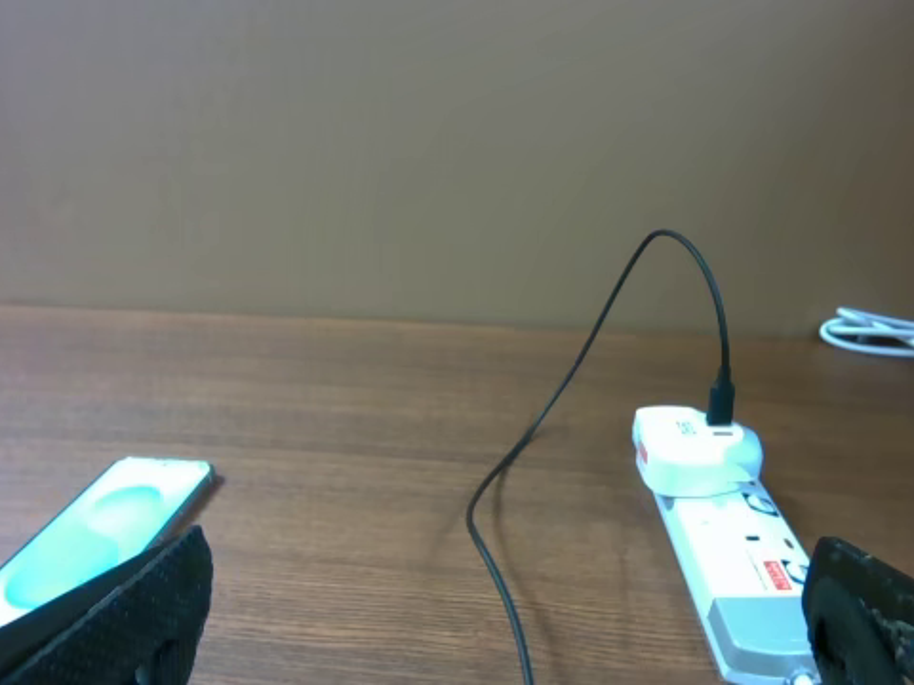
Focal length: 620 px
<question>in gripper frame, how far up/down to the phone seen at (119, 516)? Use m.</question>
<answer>Go 0.171 m down.</answer>
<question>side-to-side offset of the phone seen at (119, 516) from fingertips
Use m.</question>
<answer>Just about 0.229 m to the left.</answer>
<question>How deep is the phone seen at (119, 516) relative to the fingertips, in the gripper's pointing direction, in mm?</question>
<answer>Around 209 mm to go.</answer>
